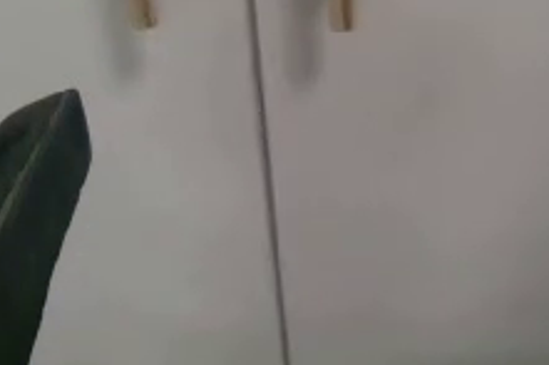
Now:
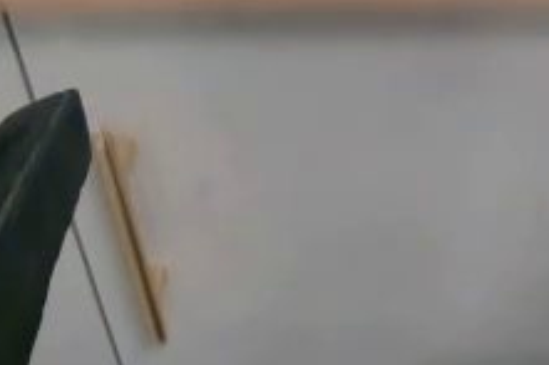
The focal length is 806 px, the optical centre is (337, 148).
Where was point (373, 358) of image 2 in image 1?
out of view
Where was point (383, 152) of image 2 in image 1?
out of view
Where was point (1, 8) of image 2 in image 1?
out of view
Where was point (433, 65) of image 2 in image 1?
out of view
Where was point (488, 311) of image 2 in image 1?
out of view
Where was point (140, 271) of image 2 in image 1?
out of view
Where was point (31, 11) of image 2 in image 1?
out of view
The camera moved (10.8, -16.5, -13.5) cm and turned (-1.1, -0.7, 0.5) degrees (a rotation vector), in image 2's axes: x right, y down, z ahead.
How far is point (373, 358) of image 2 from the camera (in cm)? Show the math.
Match in image 1: out of view, so can't triangulate
Depth ≈ 49.7 cm
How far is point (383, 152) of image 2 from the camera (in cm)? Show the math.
Match in image 1: out of view, so can't triangulate
Depth ≈ 37.4 cm
